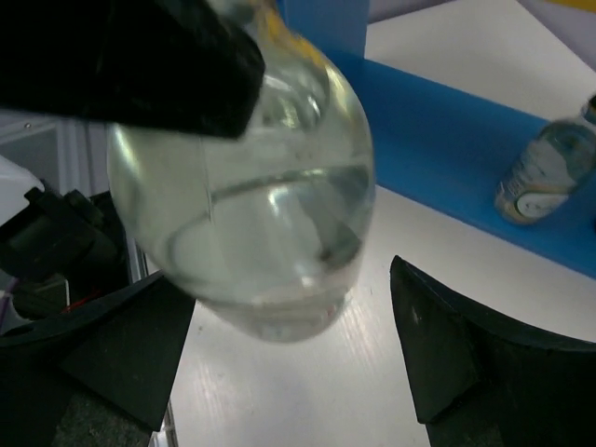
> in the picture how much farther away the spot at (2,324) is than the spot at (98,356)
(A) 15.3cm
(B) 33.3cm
(B)
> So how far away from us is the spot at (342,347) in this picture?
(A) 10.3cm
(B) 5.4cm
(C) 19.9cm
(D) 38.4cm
(D)
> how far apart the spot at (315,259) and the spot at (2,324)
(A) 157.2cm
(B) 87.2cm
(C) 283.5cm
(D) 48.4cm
(D)
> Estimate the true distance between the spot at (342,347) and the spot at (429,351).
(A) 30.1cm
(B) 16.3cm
(A)
